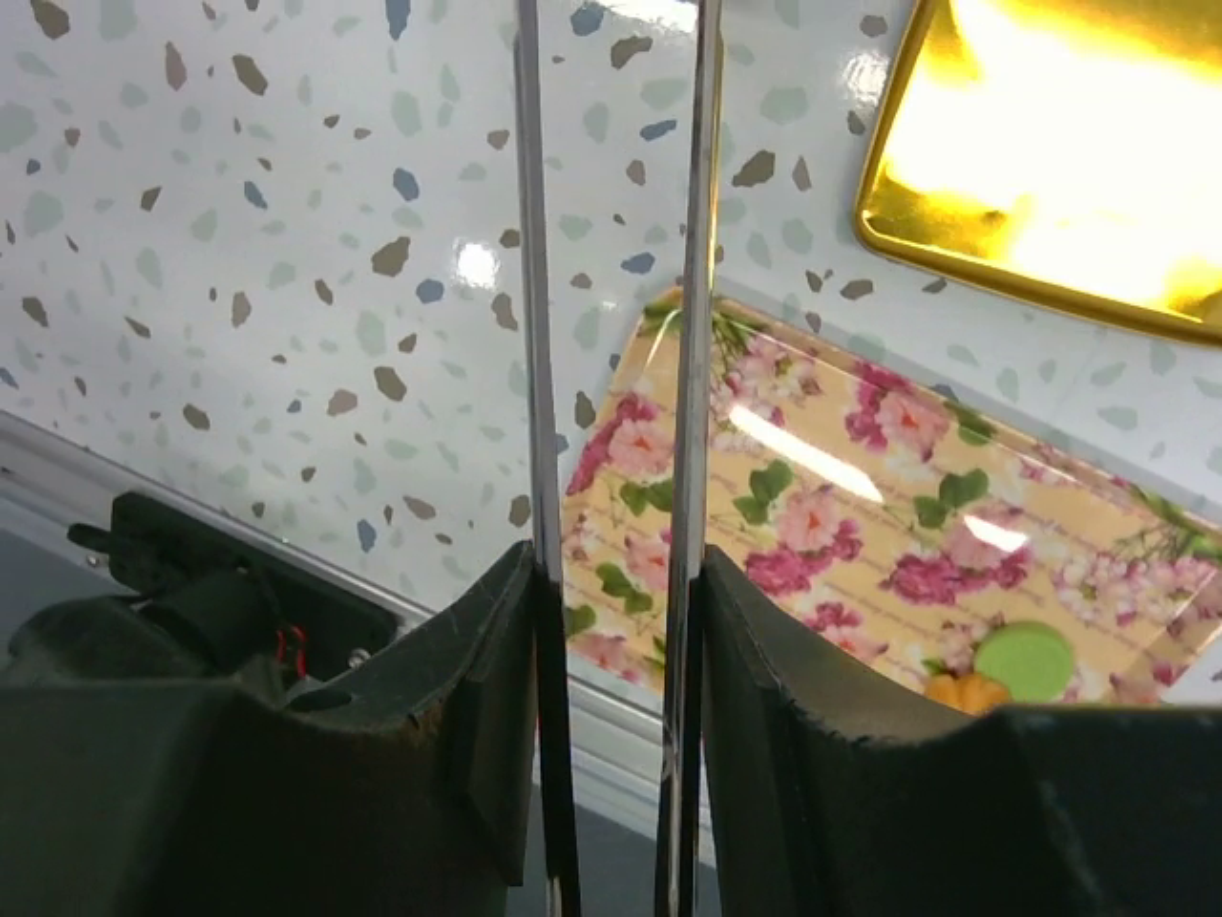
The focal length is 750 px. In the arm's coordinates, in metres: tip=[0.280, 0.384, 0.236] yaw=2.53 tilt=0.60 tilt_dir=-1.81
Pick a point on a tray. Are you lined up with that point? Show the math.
Tray: at (1041, 167)
Where the gripper would land if lowered vertically: (736, 361)
Error right in the picture ≈ 0.118 m
Error up in the picture ≈ 0.084 m
Picture right, in the arm's axes = (cos(yaw), sin(yaw)) = (cos(2.53), sin(2.53)) = (-0.819, 0.574)
Picture up, in the arm's axes = (-sin(yaw), cos(yaw)) = (-0.574, -0.819)
Move = error right × picture right + error up × picture up = 0.118 × (-0.819, 0.574) + 0.084 × (-0.574, -0.819) = (-0.145, -0.001) m
Goal = tip + move = (0.280, 0.384) + (-0.145, -0.001) = (0.135, 0.383) m
Length of the move = √((-0.145)² + (-0.001)²) = 0.145 m
Lined up (within 0.02 m)? 0.145 ≥ 0.02, so no
